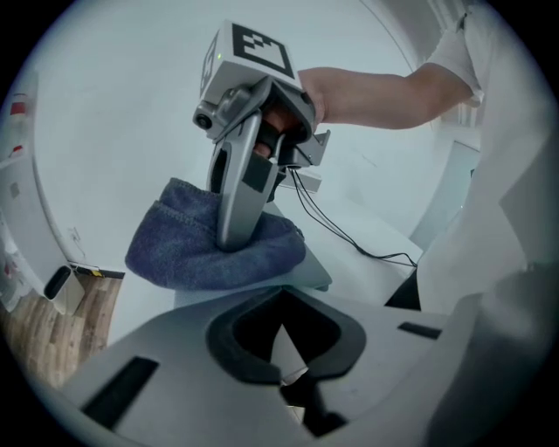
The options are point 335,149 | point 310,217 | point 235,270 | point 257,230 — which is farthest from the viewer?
point 335,149

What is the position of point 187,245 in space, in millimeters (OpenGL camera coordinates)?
(-79, -20, -98)

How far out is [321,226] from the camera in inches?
11.46

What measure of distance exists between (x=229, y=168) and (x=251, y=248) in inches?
2.86

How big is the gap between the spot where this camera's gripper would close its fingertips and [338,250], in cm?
15.4

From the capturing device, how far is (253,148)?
0.352ft

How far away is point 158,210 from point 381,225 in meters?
0.701

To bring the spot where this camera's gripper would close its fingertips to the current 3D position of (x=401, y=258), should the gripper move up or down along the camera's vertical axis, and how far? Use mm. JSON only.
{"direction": "down", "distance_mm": 50}

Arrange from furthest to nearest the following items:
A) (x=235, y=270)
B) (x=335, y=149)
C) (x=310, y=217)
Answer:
1. (x=335, y=149)
2. (x=310, y=217)
3. (x=235, y=270)

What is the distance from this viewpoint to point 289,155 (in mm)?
137

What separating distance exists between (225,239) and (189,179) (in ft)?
0.950

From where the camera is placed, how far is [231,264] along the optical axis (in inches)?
4.00

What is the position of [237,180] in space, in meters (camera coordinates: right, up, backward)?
(-0.034, 0.034, -0.100)

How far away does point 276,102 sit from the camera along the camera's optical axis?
0.097 m

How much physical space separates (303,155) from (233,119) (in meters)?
0.083

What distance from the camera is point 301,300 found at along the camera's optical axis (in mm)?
64

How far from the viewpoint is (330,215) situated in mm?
378

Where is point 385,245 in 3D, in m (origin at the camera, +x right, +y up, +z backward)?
(0.312, -0.069, -0.327)

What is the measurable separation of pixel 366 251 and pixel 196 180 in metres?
0.442

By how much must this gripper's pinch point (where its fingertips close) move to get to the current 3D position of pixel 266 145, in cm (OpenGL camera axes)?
(-2.0, 12.4, -0.1)

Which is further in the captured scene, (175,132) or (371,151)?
(371,151)

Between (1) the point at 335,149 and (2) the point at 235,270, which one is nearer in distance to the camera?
(2) the point at 235,270

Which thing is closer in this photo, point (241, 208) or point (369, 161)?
point (241, 208)

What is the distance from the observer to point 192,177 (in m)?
0.307

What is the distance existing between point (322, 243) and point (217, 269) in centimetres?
18.7

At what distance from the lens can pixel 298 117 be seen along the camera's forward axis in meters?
0.101

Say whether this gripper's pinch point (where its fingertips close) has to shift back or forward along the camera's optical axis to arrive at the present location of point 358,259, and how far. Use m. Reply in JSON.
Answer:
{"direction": "forward", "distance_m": 0.111}
